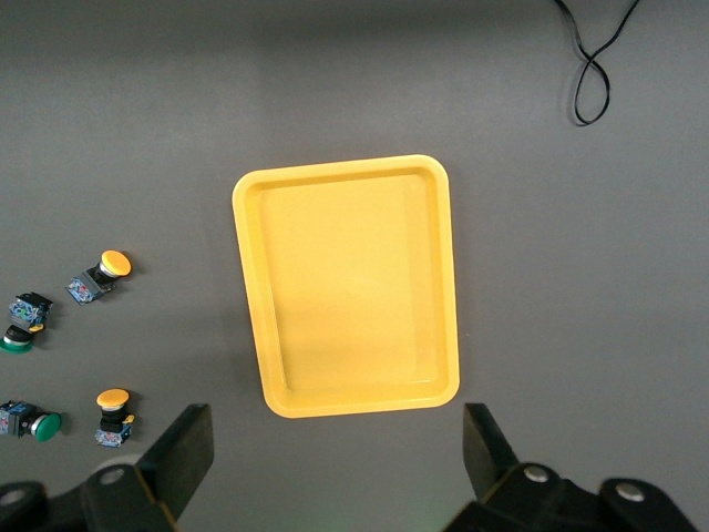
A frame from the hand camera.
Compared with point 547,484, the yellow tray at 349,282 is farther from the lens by 0.471 metres.
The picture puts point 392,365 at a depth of 0.595 metres.
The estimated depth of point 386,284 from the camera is 0.570 metres.
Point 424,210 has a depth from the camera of 0.547 metres.
